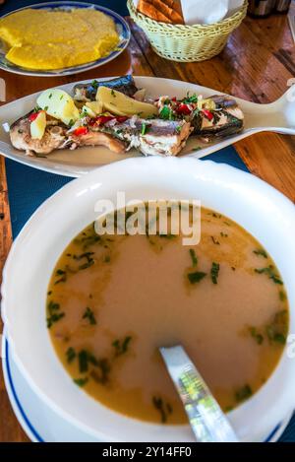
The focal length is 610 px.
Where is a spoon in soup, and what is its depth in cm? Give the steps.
Location: (197, 398)
Edges: (168, 348), (221, 441)
Size in pixels = √((221 − 168)² + (441 − 348)²) = 107 px
Real size ≈ 6.7 cm
Depth = focal length × real size / size in pixels = 610 × 6.7 / 107 = 38.2 cm
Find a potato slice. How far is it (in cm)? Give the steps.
Location: (123, 103)
Edges: (96, 95), (155, 114)
Size in pixels = √((155 − 96)² + (114 − 95)²) = 62 px
Real size ≈ 6.1 cm
Depth = focal length × real size / size in pixels = 610 × 6.1 / 62 = 60.0 cm
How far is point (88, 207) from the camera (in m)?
0.471
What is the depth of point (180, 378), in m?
0.396
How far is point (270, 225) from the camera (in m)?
0.456
